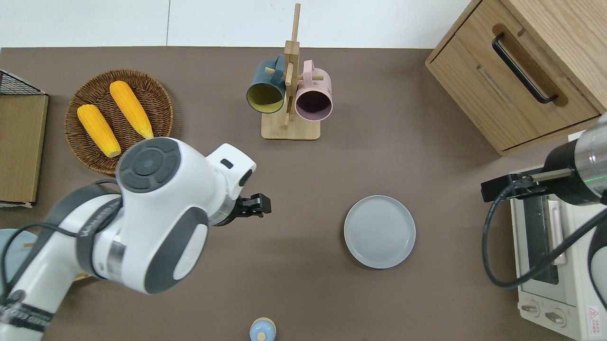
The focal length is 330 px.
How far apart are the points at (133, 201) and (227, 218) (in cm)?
20.3
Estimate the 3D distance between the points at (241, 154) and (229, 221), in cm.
12.1
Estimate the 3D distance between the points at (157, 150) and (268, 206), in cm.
29.8
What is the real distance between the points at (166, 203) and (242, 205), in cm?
22.2
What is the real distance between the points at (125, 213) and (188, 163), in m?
0.08
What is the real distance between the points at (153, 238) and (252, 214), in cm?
26.5
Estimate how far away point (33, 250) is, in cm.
36.6
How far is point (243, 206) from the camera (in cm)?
57.4
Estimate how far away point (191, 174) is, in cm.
37.1
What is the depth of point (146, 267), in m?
0.35
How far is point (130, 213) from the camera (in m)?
0.35
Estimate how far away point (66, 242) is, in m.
0.37
